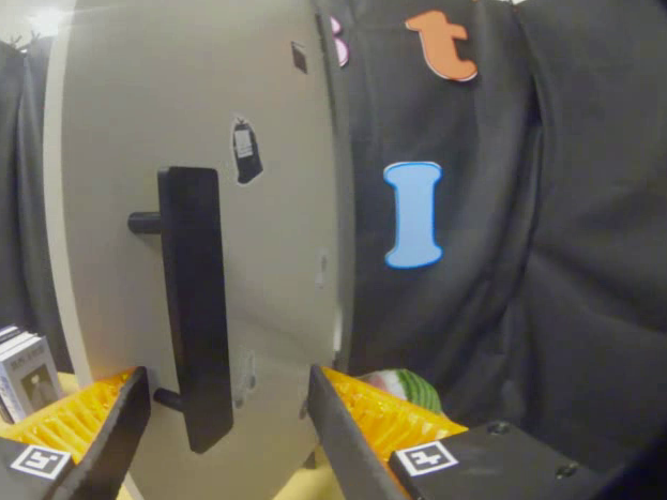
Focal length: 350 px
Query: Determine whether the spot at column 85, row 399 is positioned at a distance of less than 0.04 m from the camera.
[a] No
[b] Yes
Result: a
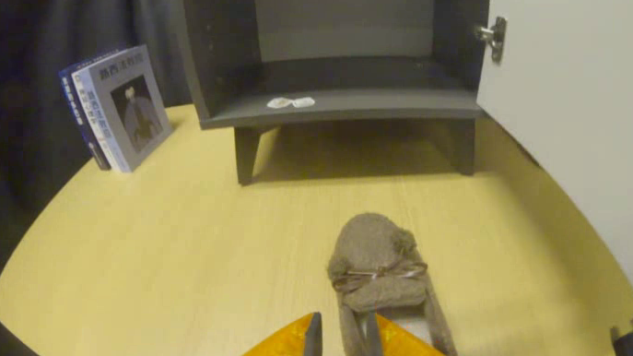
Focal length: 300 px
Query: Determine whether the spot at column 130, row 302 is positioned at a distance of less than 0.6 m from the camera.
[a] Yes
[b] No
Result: a
